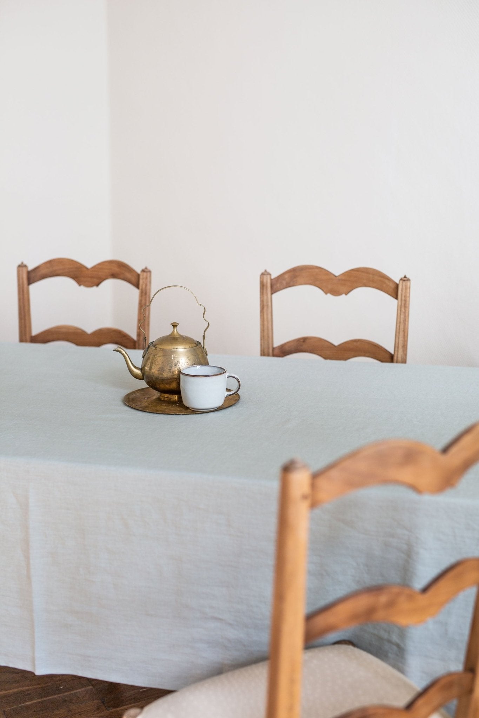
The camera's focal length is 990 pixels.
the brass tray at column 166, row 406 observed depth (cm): 195.0
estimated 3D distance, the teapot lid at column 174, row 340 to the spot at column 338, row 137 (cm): 163.5
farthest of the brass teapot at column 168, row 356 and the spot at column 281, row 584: brass teapot at column 168, row 356
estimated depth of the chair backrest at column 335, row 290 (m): 2.550
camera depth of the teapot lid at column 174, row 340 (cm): 197.8
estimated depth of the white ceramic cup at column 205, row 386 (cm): 188.8
